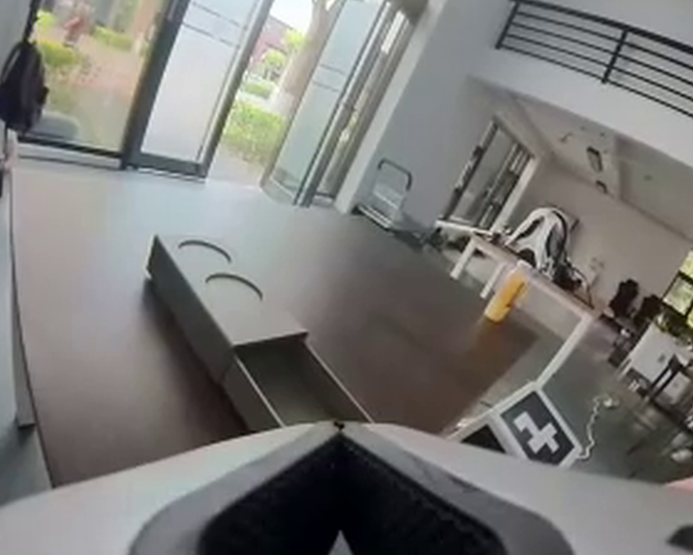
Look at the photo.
- Is pixel (92, 405) more than 2 feet from where the picture was taken? Write 1 for yes and 0 for no.
- 0
- Is pixel (605, 139) more than 8 feet from where the picture was taken? Write 1 for yes and 0 for no.
- 1
- Is pixel (379, 216) more than 10 feet from where the picture was taken? Write 1 for yes and 0 for no.
- 1
- Is pixel (127, 355) more than 2 feet from where the picture was taken? Write 1 for yes and 0 for no.
- 0
